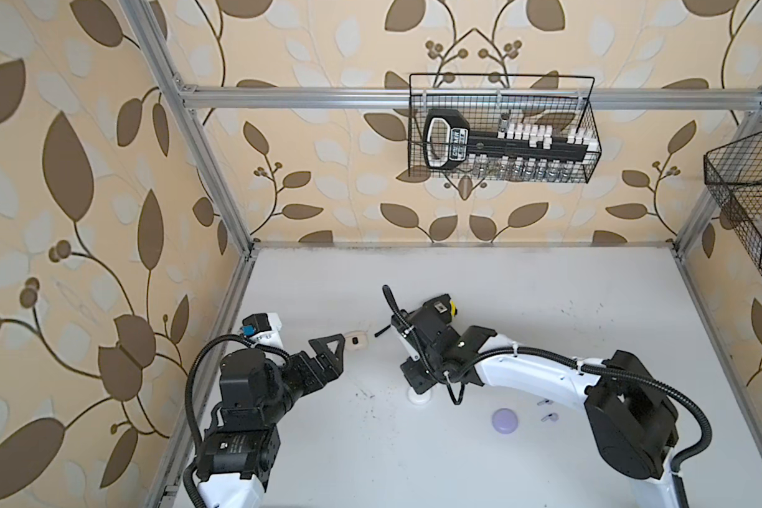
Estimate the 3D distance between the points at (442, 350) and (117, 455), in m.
0.583
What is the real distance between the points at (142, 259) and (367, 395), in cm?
49.7
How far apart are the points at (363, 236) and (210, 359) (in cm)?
48.6
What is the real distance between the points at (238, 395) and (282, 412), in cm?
9.2
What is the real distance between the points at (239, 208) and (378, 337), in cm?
51.1
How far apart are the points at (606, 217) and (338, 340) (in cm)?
79.5
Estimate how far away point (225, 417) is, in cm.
57.7
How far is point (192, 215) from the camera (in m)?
1.034
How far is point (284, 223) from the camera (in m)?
1.210
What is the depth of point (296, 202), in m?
1.165
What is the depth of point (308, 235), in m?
1.245
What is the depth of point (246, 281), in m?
1.170
